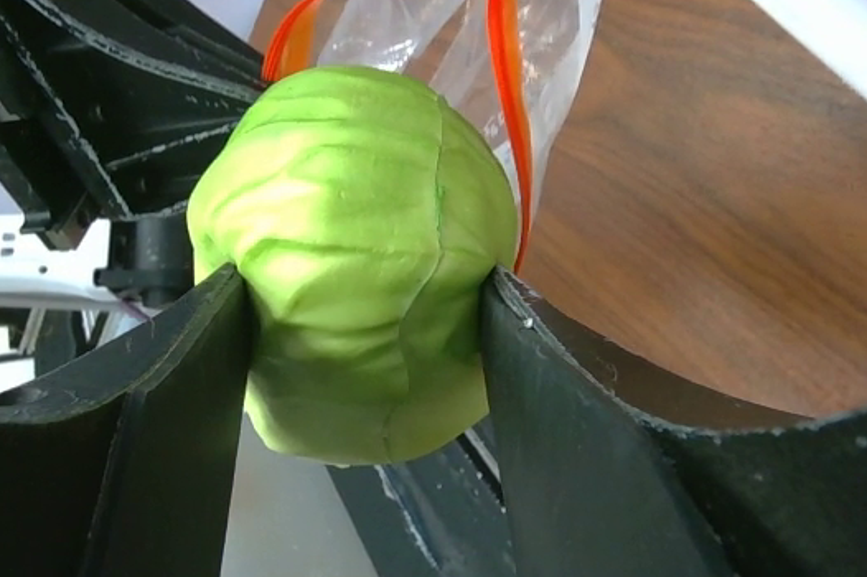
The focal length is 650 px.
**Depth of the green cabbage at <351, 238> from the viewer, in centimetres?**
11.9

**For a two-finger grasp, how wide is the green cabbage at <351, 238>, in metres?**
0.062

